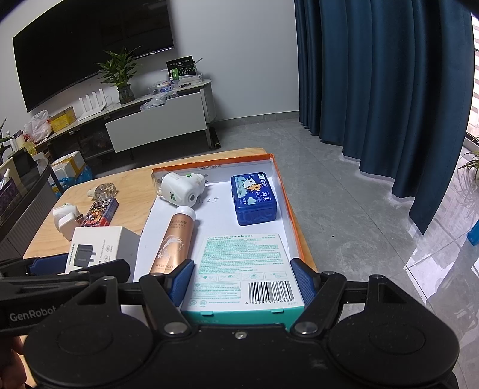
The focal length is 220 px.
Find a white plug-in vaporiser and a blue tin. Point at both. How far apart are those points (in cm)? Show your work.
White plug-in vaporiser: pixel (183, 188), depth: about 33.7 cm
Blue tin: pixel (254, 199), depth: about 31.1 cm
Difference across the image: about 10.9 cm
Depth difference = 33.7 - 31.1 = 2.6 cm
Total distance = sqrt(difference across the image^2 + depth difference^2) = sqrt(10.9^2 + 2.6^2) = 11.2 cm
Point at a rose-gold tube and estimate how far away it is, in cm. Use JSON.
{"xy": [175, 239], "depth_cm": 27.8}
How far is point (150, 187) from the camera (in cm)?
44.3
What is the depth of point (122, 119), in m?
1.08
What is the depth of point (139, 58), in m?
1.21
